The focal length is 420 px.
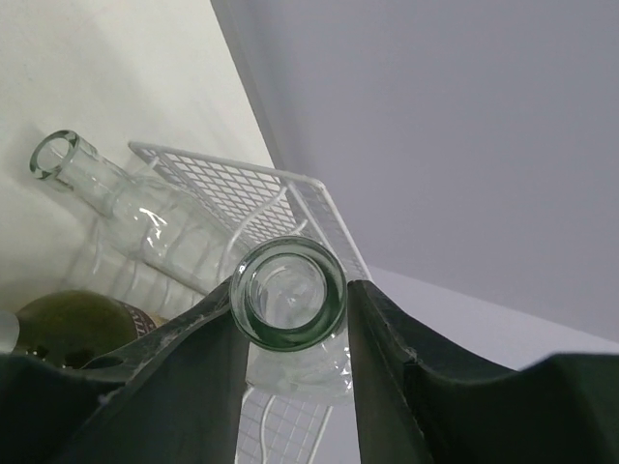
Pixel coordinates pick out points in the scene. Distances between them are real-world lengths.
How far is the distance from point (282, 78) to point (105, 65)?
194mm

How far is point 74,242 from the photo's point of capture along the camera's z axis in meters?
0.268

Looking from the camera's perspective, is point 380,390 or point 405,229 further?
point 405,229

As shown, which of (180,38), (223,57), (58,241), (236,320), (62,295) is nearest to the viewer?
(236,320)

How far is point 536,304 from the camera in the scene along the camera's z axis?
1.719 feet

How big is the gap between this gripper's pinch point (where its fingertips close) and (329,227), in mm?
144

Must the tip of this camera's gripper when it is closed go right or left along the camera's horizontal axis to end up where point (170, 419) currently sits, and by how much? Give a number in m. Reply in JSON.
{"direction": "left", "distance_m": 0.017}

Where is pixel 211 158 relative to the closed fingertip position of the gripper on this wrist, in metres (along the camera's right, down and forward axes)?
(-0.056, -0.063, 0.106)

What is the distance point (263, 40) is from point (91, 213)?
22.2cm

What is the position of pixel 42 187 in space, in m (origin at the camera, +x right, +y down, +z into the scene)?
(-0.156, -0.026, 0.239)

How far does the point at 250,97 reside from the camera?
0.399 meters

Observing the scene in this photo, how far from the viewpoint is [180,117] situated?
0.323 m

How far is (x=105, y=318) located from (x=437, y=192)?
343 millimetres

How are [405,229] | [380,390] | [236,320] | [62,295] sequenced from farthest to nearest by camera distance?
[405,229] > [62,295] > [236,320] > [380,390]

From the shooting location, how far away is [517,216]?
41.9 cm

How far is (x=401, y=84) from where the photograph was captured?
35.5cm

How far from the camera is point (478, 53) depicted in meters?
0.304

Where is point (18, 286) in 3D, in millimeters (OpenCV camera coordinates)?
(-171, 32, 242)

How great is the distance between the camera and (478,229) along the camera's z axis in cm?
46.3

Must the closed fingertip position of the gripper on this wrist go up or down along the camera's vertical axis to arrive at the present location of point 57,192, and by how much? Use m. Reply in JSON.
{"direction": "up", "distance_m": 0.041}

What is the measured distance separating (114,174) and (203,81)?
0.471 feet

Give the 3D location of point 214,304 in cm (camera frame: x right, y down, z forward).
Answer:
(-2.5, 1.9, 10.8)

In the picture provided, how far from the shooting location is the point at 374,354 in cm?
9.1

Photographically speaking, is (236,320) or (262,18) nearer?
(236,320)

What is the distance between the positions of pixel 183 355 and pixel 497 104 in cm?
33.2

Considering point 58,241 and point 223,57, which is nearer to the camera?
point 58,241

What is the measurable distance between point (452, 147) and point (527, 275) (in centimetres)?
20.4
